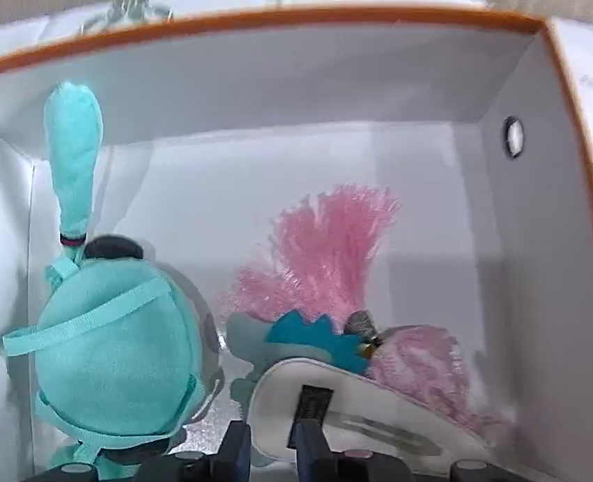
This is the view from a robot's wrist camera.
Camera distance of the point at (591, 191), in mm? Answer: Roughly 186 millimetres.
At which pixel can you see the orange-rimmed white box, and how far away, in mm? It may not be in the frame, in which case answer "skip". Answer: (579, 233), 199 millimetres
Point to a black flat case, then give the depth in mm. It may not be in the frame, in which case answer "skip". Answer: skip
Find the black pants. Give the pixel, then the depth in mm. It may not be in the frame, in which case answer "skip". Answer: skip
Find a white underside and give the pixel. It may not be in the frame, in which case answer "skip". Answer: (342, 407)
